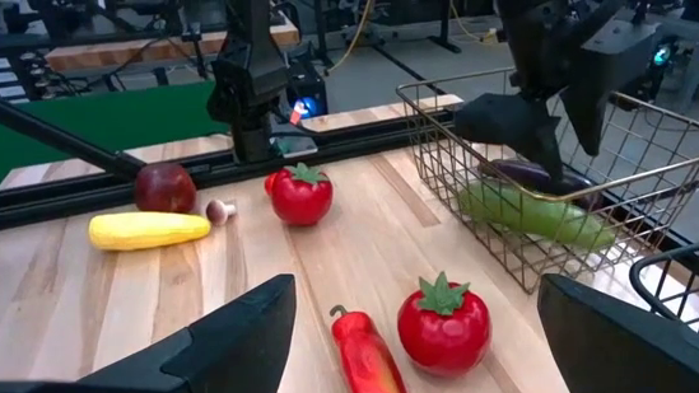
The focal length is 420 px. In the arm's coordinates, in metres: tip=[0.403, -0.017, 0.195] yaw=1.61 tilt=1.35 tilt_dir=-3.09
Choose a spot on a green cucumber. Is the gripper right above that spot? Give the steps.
Green cucumber: at (553, 220)
Spot straight below the gripper: below the picture
Offset right in the picture ≈ 0.142 m
Offset up in the picture ≈ 0.261 m
Picture right, in the arm's axes = (cos(yaw), sin(yaw)) = (cos(1.61), sin(1.61)) = (-0.039, 0.999)
Picture up, in the arm's axes = (-sin(yaw), cos(yaw)) = (-0.999, -0.039)
Move = offset right × picture right + offset up × picture up = 0.142 × (-0.039, 0.999) + 0.261 × (-0.999, -0.039) = (-0.266, 0.132) m
Target = tip + move = (0.403, -0.017) + (-0.266, 0.132) = (0.137, 0.115) m
Length of the move = √((-0.266)² + 0.132²) = 0.297 m
Lined up (within 0.02 m)? 0.297 ≥ 0.02, so no
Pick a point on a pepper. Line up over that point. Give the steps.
Pepper: at (369, 368)
Spot straight below the gripper: below the picture
Offset right in the picture ≈ -0.032 m
Offset up in the picture ≈ 0.105 m
Picture right, in the arm's axes = (cos(yaw), sin(yaw)) = (cos(1.61), sin(1.61)) = (-0.039, 0.999)
Picture up, in the arm's axes = (-sin(yaw), cos(yaw)) = (-0.999, -0.039)
Move = offset right × picture right + offset up × picture up = -0.032 × (-0.039, 0.999) + 0.105 × (-0.999, -0.039) = (-0.104, -0.036) m
Target = tip + move = (0.403, -0.017) + (-0.104, -0.036) = (0.299, -0.053) m
Length of the move = √((-0.104)² + (-0.036)²) = 0.110 m
Lined up already (within 0.02 m)? 0.110 ≥ 0.02, so no
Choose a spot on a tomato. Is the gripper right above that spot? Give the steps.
Tomato: at (443, 318)
Spot straight below the gripper: below the picture
Offset right in the picture ≈ 0.021 m
Offset up in the picture ≈ 0.123 m
Picture right, in the arm's axes = (cos(yaw), sin(yaw)) = (cos(1.61), sin(1.61)) = (-0.039, 0.999)
Picture up, in the arm's axes = (-sin(yaw), cos(yaw)) = (-0.999, -0.039)
Move = offset right × picture right + offset up × picture up = 0.021 × (-0.039, 0.999) + 0.123 × (-0.999, -0.039) = (-0.124, 0.016) m
Target = tip + move = (0.403, -0.017) + (-0.124, 0.016) = (0.279, -0.001) m
Length of the move = √((-0.124)² + 0.016²) = 0.125 m
Lined up (within 0.02 m)? 0.125 ≥ 0.02, so no
